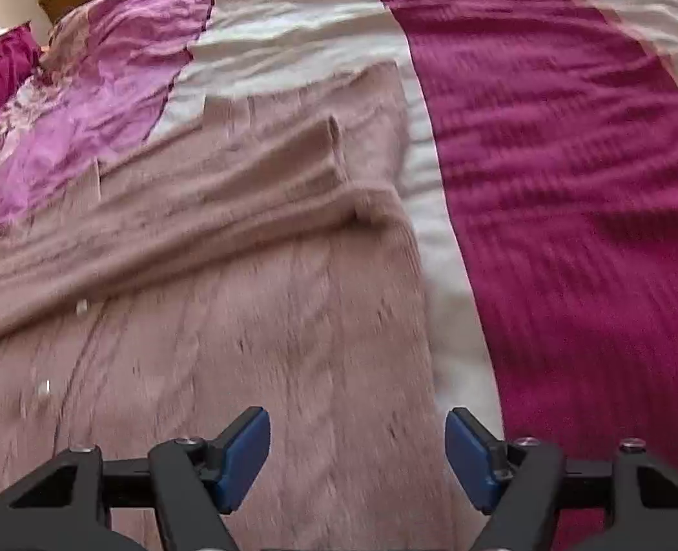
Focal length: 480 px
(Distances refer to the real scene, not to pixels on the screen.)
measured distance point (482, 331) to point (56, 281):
12.2 inches.
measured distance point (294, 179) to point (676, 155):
8.9 inches.
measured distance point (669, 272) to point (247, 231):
8.7 inches.
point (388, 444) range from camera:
6.8 inches.
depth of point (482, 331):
7.6 inches.
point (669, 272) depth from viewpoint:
6.8 inches.
